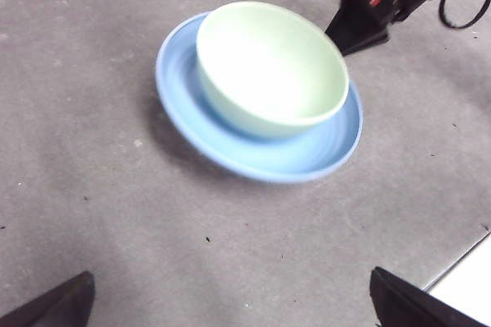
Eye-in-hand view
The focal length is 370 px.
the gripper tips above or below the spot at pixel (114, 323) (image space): above
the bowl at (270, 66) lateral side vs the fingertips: right
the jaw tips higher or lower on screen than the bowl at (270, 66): lower
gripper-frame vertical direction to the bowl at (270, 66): up
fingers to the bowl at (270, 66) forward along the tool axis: 34cm
